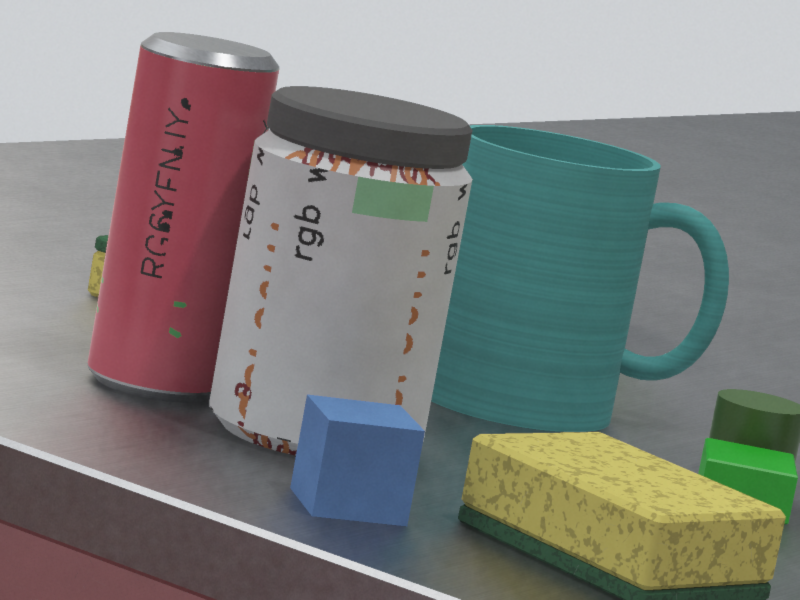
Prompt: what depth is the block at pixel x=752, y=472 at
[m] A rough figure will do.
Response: approximately 1.2 meters

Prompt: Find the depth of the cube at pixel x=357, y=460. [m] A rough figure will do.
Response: approximately 1.1 meters

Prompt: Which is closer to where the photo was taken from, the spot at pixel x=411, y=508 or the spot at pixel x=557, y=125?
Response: the spot at pixel x=411, y=508

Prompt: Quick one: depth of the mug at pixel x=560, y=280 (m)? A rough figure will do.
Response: approximately 1.3 meters

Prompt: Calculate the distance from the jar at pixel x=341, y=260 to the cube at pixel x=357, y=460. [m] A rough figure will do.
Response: approximately 0.1 meters

